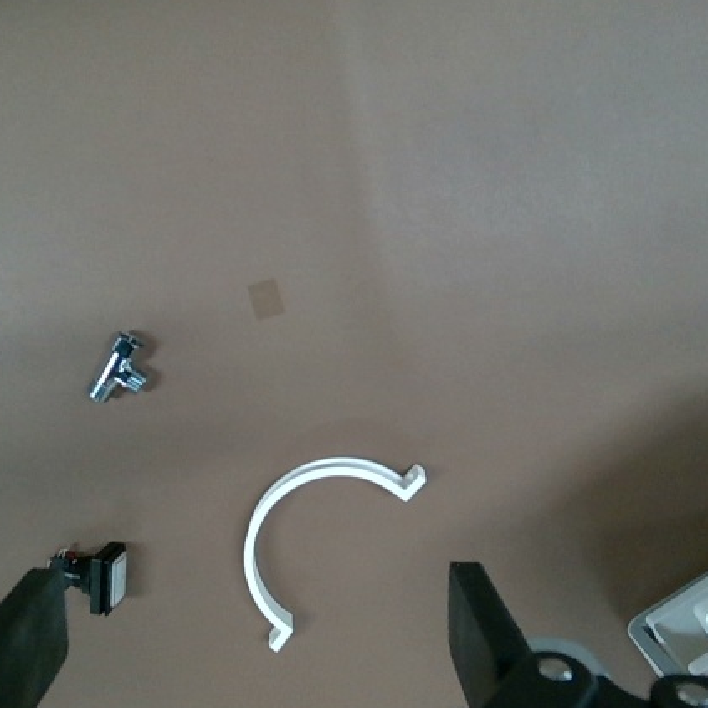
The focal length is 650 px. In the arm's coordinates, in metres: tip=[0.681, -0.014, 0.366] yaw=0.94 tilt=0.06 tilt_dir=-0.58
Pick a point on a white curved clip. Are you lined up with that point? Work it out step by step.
White curved clip: pixel (250, 554)
Going straight down, the gripper lands at: (287, 341)
Offset right in the picture ≈ -0.035 m
Offset up in the picture ≈ -0.176 m
Picture right, in the arm's axes = (cos(yaw), sin(yaw)) = (cos(0.94), sin(0.94)) = (0.590, 0.808)
Picture up, in the arm's axes = (-sin(yaw), cos(yaw)) = (-0.808, 0.590)
Move = offset right * picture right + offset up * picture up = -0.035 * (0.590, 0.808) + (-0.176) * (-0.808, 0.590) = (0.122, -0.132) m
Goal = tip + move = (0.681, -0.014) + (0.122, -0.132) = (0.803, -0.146) m
Distance to move = sqrt(0.122^2 + (-0.132)^2) = 0.180 m
Lined up (within 0.02 m)? 0.180 >= 0.02, so no
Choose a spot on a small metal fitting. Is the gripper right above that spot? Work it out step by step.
Small metal fitting: pixel (119, 367)
Going straight down, the gripper lands at: (287, 341)
Offset right in the picture ≈ -0.134 m
Offset up in the picture ≈ -0.016 m
Picture right, in the arm's axes = (cos(yaw), sin(yaw)) = (cos(0.94), sin(0.94)) = (0.590, 0.808)
Picture up, in the arm's axes = (-sin(yaw), cos(yaw)) = (-0.808, 0.590)
Move = offset right * picture right + offset up * picture up = -0.134 * (0.590, 0.808) + (-0.016) * (-0.808, 0.590) = (-0.066, -0.118) m
Goal = tip + move = (0.681, -0.014) + (-0.066, -0.118) = (0.615, -0.132) m
Distance to move = sqrt((-0.066)^2 + (-0.118)^2) = 0.135 m
Lined up (within 0.02 m)? 0.135 >= 0.02, so no
